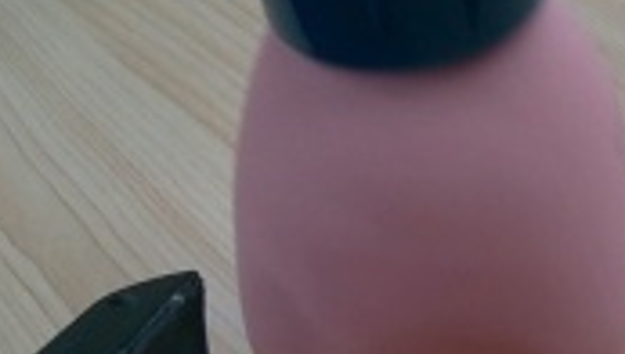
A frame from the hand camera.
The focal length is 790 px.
- far object the spot at column 92, row 124 vs the pink bottle located at column 438, row 283: The spot at column 92, row 124.
- the spot at column 102, row 139 depth (from camera): 27 cm.
- the pink bottle located at column 438, row 283 to the spot at column 102, row 139 dist: 19 cm.
